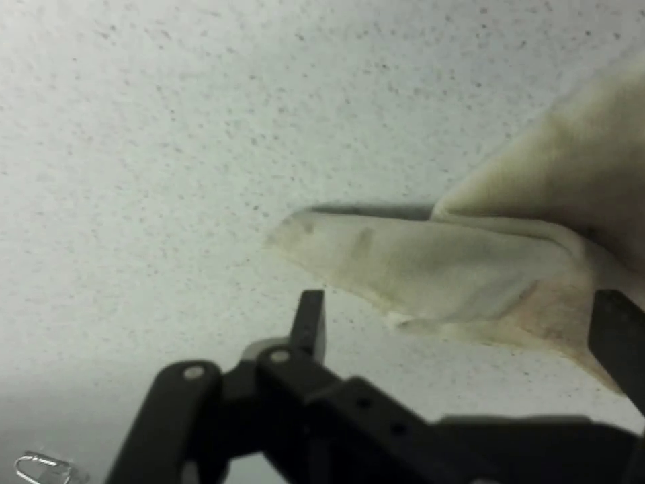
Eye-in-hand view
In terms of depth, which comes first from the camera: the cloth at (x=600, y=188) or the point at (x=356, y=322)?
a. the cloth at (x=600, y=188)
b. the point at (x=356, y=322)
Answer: a. the cloth at (x=600, y=188)
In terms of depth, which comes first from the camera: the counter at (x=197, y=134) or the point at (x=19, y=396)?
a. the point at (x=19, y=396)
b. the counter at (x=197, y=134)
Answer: b. the counter at (x=197, y=134)
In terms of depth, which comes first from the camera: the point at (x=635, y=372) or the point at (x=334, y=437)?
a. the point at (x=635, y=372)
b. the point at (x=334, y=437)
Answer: b. the point at (x=334, y=437)
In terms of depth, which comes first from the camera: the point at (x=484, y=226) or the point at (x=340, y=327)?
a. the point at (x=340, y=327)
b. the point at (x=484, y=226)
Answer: b. the point at (x=484, y=226)
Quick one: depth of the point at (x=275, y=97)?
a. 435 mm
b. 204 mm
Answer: b. 204 mm
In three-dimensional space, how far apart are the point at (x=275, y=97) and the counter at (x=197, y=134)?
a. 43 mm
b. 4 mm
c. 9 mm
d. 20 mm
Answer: a. 43 mm
